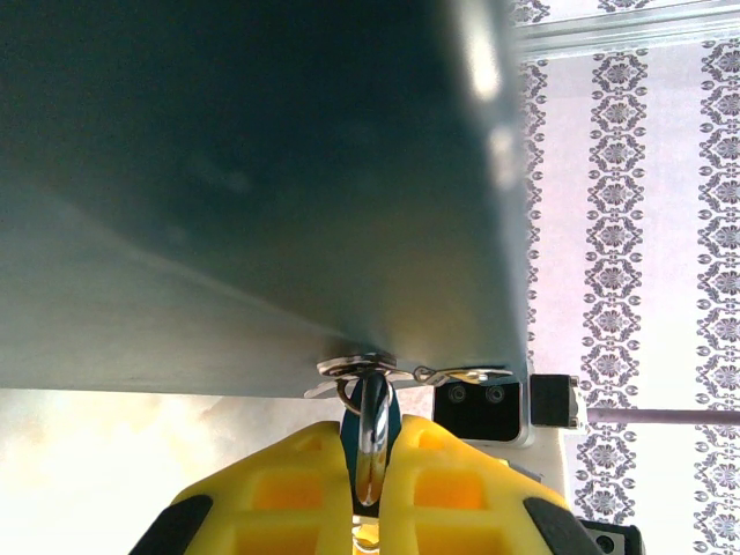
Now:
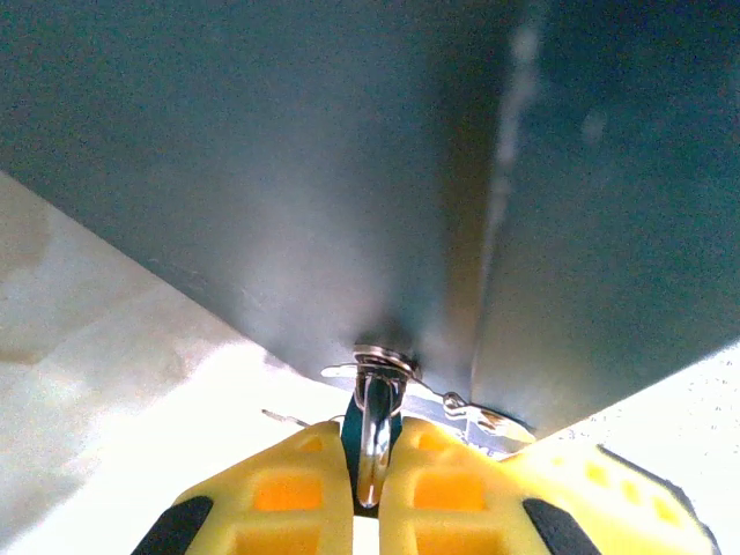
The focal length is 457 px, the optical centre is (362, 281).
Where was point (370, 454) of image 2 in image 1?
moved
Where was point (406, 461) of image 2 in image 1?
moved
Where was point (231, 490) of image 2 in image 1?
on the gripper
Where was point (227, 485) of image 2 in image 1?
on the gripper
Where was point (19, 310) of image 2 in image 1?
out of view
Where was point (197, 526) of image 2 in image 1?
on the gripper
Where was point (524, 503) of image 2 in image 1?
on the gripper
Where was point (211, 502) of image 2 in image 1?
on the gripper
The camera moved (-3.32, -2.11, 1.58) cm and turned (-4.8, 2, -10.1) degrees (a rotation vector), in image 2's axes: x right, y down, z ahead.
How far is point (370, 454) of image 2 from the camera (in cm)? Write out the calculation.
Match in image 1: it moved, so can't triangulate
Depth ≈ 7.7 cm
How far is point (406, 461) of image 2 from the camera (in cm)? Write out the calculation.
Match in image 1: it moved, so can't triangulate
Depth ≈ 7.5 cm
